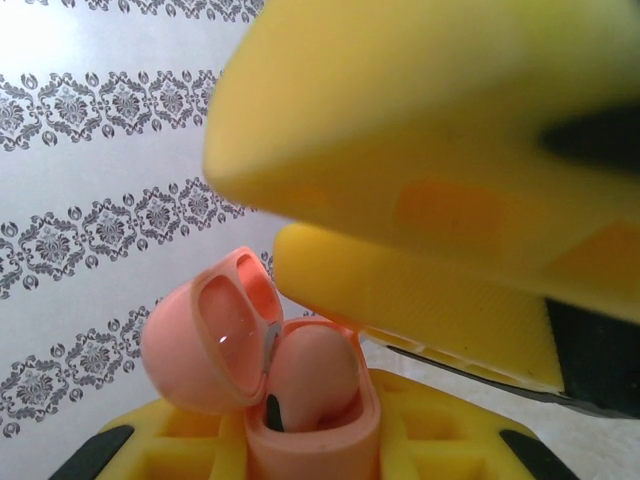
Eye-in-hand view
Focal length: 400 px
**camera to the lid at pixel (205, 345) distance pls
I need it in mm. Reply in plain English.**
The camera sees the lid at pixel (205, 345) at a depth of 51 mm.

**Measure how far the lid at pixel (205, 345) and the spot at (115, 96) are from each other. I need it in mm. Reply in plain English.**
As the crow flies, the lid at pixel (205, 345) to the spot at (115, 96) is 481 mm.

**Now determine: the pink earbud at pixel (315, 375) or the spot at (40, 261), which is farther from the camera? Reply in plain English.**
Of the two, the pink earbud at pixel (315, 375) and the spot at (40, 261), the farther is the spot at (40, 261).

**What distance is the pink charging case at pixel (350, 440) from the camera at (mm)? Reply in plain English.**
Measured from the camera, the pink charging case at pixel (350, 440) is 54 mm away.

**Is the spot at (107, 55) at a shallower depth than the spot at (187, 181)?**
Yep

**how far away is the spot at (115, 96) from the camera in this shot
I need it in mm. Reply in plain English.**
From the viewpoint of this photo, the spot at (115, 96) is 444 mm away.

